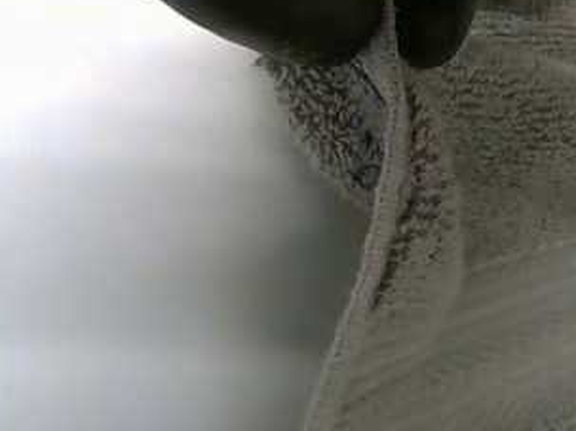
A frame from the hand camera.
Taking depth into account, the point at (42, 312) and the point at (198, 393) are 4.4 cm apart.
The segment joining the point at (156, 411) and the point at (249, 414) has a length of 2.2 cm.
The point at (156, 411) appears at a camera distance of 19.4 cm.
